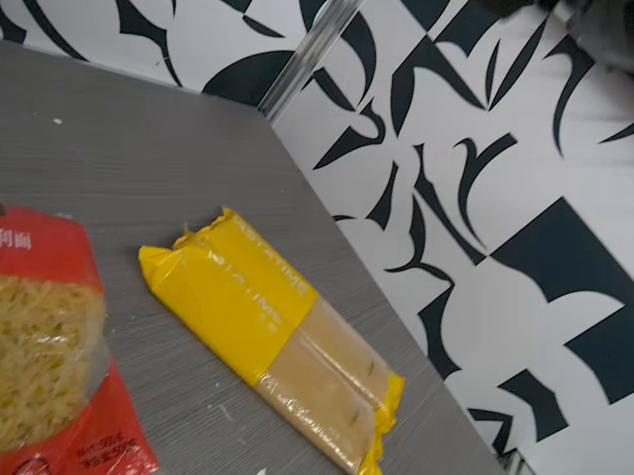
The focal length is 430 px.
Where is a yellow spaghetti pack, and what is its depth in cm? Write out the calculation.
Position in the image: (239, 296)
Edge pixels: (180, 238), (382, 436)
Size in the image = sqrt((382 - 180)**2 + (436 - 238)**2) = 283 px
Physical size ~ 29.3 cm
Distance from the camera = focal length * physical size / size in the image = 430 * 29.3 / 283 = 44.5 cm
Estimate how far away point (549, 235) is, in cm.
65.7
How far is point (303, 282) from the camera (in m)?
0.550
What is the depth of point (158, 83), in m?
0.673
